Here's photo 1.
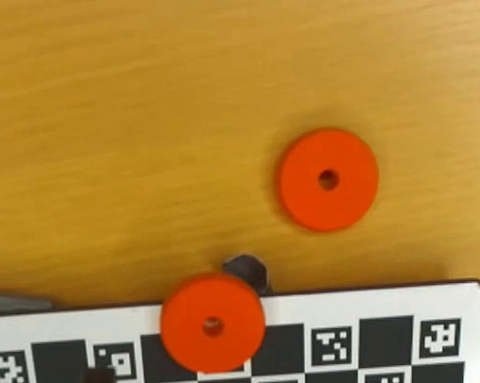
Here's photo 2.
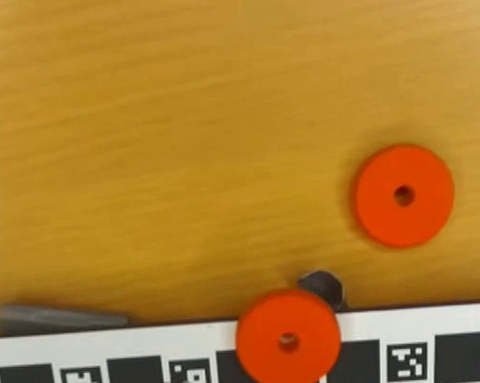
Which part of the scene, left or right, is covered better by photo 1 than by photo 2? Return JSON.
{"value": "right"}
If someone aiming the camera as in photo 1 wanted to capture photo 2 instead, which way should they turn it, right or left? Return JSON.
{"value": "left"}
